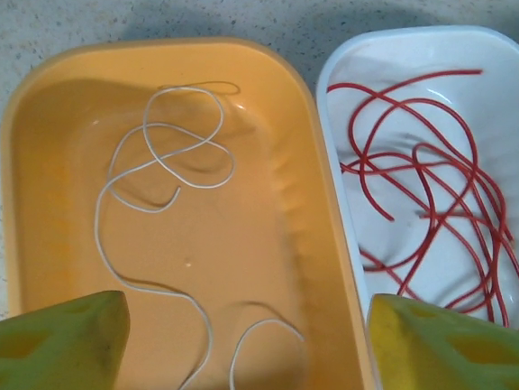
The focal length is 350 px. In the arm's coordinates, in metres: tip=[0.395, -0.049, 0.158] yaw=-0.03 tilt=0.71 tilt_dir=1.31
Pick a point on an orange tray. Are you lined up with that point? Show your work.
Orange tray: at (255, 246)
Spot straight below the gripper: (206, 281)
Gap right in the picture ≈ 0.032 m
Gap up in the picture ≈ 0.023 m
Picture right, in the arm's axes = (cos(yaw), sin(yaw)) = (cos(-0.03), sin(-0.03)) = (1.000, -0.030)
Picture up, in the arm's axes = (-sin(yaw), cos(yaw)) = (0.030, 1.000)
Move = gap right × picture right + gap up × picture up = 0.032 × (1.000, -0.030) + 0.023 × (0.030, 1.000) = (0.033, 0.022) m
New position = tip + move = (0.395, -0.049) + (0.033, 0.022) = (0.428, -0.027) m
Length of the move = √(0.033² + 0.022²) = 0.040 m
Lined up (within 0.02 m)? 0.040 ≥ 0.02, so no
